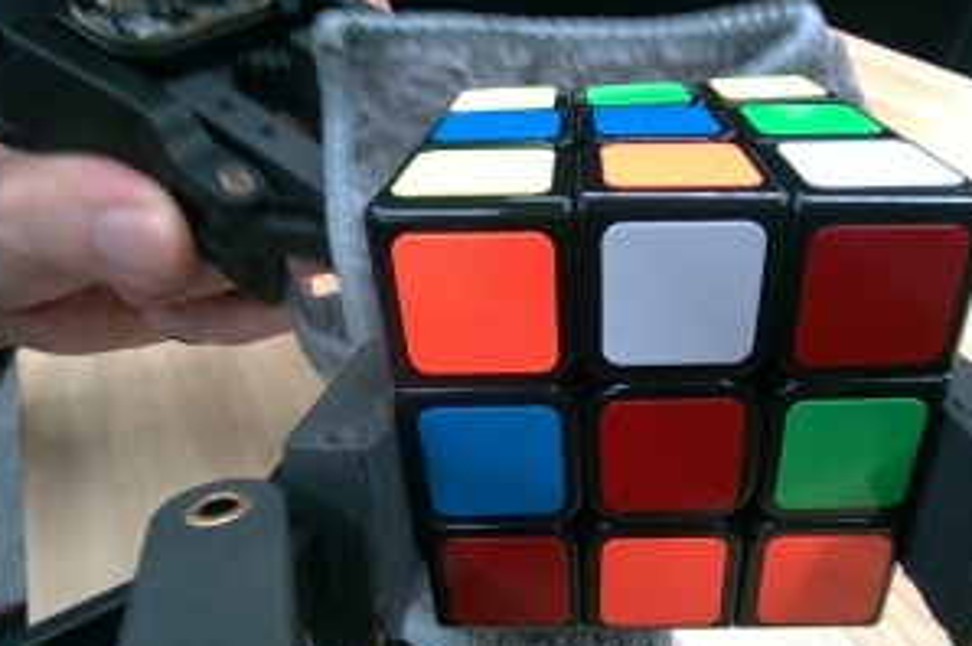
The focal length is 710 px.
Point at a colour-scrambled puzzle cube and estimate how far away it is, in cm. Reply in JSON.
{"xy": [680, 252], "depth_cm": 7.0}
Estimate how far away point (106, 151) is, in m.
0.130
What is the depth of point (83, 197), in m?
0.129
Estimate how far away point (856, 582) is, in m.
0.090
